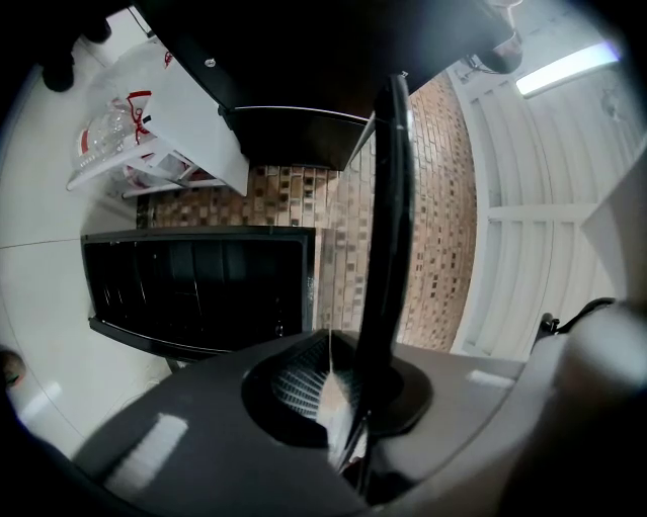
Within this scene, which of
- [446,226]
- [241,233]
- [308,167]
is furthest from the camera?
[446,226]

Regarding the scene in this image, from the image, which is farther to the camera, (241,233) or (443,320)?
(443,320)

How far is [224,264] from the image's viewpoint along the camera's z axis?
2.005 feet

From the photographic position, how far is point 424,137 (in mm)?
808

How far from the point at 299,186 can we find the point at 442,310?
4.605 feet

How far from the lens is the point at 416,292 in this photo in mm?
952

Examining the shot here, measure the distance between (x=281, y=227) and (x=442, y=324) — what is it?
1486 millimetres

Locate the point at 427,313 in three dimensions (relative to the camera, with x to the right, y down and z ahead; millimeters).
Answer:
(800, 425, 1004)

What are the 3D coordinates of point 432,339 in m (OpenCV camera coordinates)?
(0.946, 0.710, 1.067)

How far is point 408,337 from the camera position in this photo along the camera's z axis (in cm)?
100.3

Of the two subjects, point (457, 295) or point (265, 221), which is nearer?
point (265, 221)

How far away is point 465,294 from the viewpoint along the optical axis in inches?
42.44

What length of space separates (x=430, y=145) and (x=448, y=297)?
1209mm

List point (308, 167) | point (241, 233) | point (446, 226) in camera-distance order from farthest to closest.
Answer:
point (446, 226) > point (308, 167) > point (241, 233)

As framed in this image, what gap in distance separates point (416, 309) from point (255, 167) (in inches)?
53.42

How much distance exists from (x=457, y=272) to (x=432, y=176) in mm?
787

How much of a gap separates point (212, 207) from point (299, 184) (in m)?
0.475

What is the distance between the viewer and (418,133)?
2.614ft

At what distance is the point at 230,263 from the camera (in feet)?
2.027

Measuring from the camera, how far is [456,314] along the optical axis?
108.6 centimetres

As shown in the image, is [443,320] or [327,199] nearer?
[327,199]

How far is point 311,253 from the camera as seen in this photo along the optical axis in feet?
1.304

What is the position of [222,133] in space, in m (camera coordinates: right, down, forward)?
(-0.332, -0.408, 0.358)
